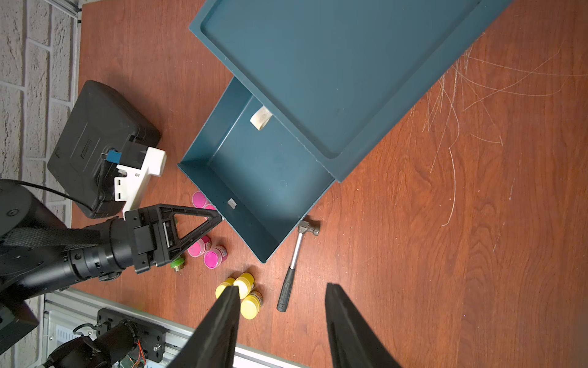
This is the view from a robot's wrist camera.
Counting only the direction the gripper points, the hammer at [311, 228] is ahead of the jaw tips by 9.0 inches.
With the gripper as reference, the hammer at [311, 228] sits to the right.
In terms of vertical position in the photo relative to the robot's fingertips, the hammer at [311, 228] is further up.
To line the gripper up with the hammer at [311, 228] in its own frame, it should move 1.8 inches right and 5.7 inches down.
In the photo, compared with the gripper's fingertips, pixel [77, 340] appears lower.
